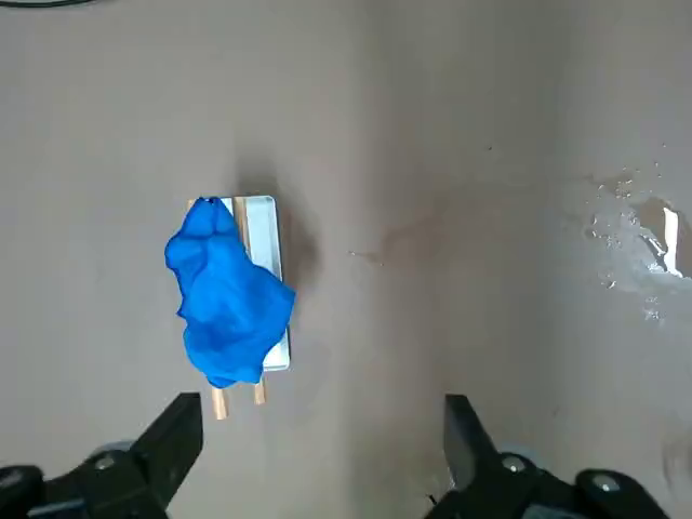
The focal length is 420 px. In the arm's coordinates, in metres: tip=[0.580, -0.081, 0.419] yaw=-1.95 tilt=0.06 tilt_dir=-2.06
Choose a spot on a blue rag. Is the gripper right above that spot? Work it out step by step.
Blue rag: at (236, 307)
Where the gripper would land: (328, 261)
Offset right in the image ~ -0.092 m
Offset up in the image ~ -0.026 m
Image right, in the arm's axes = (cos(yaw), sin(yaw)) = (cos(-1.95), sin(-1.95)) = (-0.370, -0.929)
Image up, in the arm's axes = (-sin(yaw), cos(yaw)) = (0.929, -0.370)
Move = offset right * image right + offset up * image up = -0.092 * (-0.370, -0.929) + (-0.026) * (0.929, -0.370) = (0.010, 0.095) m
Goal = tip + move = (0.580, -0.081) + (0.010, 0.095) = (0.590, 0.014) m
Distance to move = sqrt(0.010**2 + 0.095**2) = 0.096 m
Lined up (within 0.02 m)? 0.096 >= 0.02, so no
